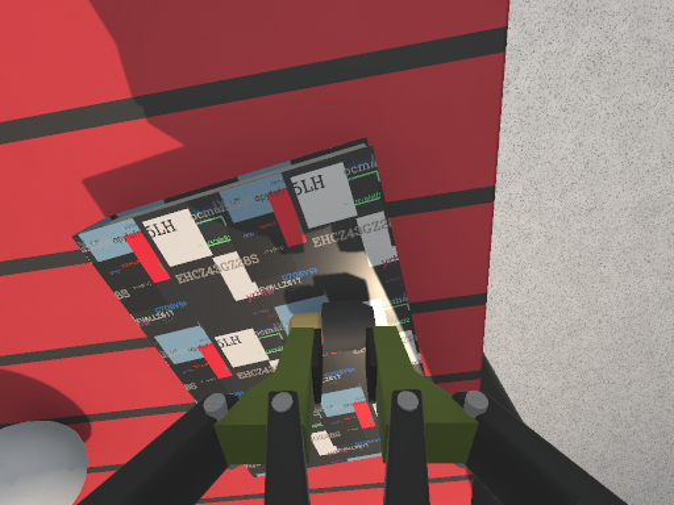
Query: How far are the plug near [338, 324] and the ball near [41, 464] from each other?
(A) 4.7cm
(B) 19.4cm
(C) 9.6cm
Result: B
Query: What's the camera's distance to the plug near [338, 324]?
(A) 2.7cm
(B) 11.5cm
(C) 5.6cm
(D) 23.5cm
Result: B
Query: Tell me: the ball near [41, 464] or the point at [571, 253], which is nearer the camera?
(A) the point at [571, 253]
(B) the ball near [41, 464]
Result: B
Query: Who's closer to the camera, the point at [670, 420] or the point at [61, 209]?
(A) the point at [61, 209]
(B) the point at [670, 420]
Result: A
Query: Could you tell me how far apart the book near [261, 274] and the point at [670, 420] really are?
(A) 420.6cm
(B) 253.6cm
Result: B
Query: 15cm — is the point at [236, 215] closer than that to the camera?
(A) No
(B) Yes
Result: B
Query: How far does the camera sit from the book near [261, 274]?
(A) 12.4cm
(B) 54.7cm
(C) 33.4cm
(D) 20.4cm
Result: A
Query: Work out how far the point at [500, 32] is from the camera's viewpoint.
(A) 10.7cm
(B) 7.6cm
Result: A
